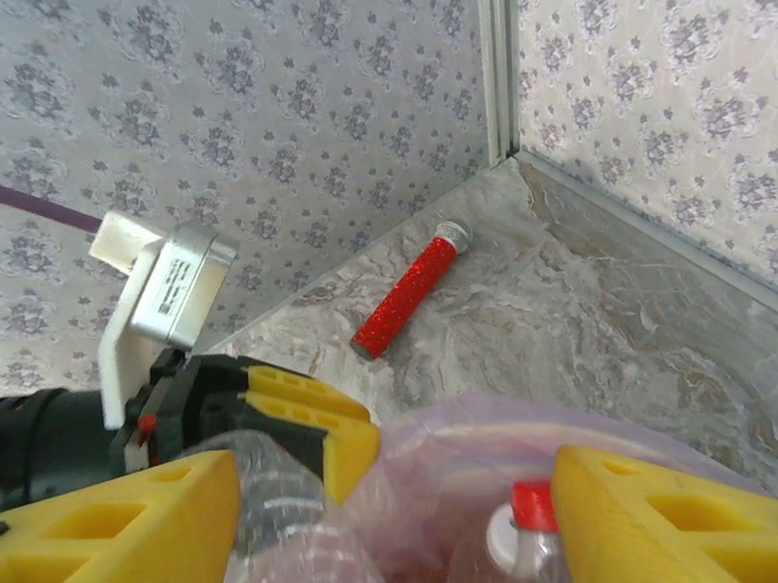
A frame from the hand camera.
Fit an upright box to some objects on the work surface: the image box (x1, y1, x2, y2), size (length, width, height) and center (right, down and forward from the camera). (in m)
red glitter microphone: [350, 221, 472, 360], [0.216, 0.040, 0.045], [0.032, 0.001, 0.615] m

